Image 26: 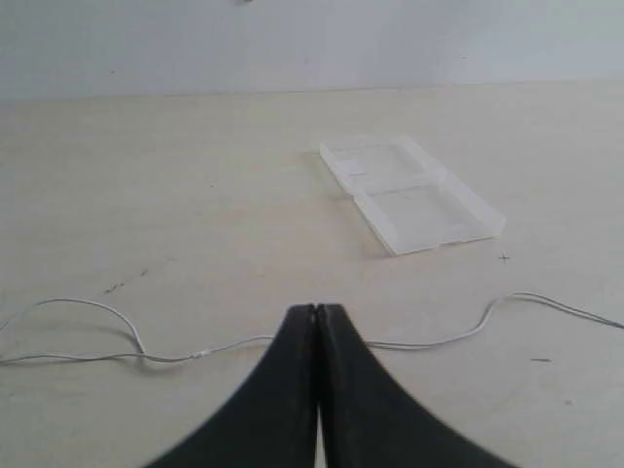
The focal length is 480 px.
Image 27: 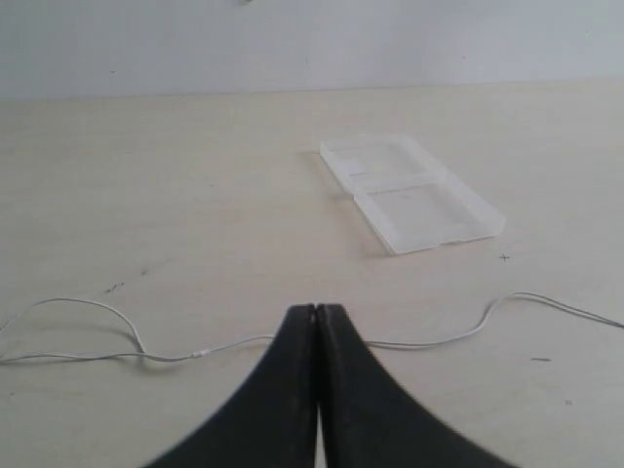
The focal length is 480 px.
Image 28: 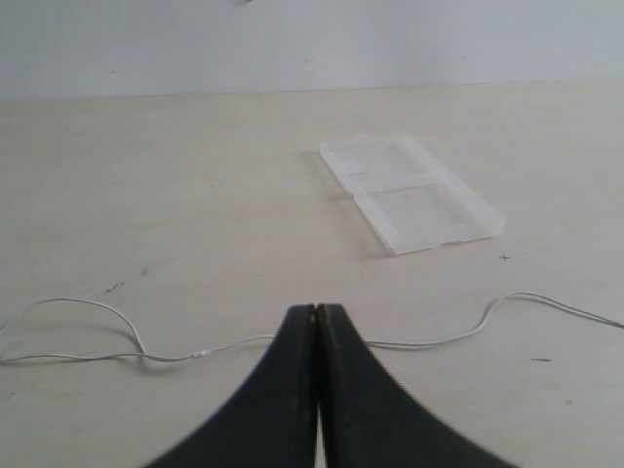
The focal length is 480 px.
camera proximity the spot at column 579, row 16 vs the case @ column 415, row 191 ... The case @ column 415, row 191
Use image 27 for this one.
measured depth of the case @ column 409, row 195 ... 0.487 m
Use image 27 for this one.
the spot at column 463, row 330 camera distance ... 0.350 m
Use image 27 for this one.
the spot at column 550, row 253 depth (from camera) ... 0.429 m
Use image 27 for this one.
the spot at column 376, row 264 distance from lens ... 0.399 m
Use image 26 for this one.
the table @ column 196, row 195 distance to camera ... 0.461 m
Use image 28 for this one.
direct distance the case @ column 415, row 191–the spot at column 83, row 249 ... 0.313 m
